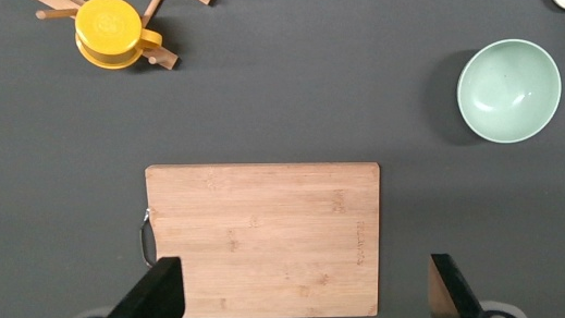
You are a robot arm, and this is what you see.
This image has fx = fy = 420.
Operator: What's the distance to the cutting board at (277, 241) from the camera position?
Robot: About 61.3 cm.
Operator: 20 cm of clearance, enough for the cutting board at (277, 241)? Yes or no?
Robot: No
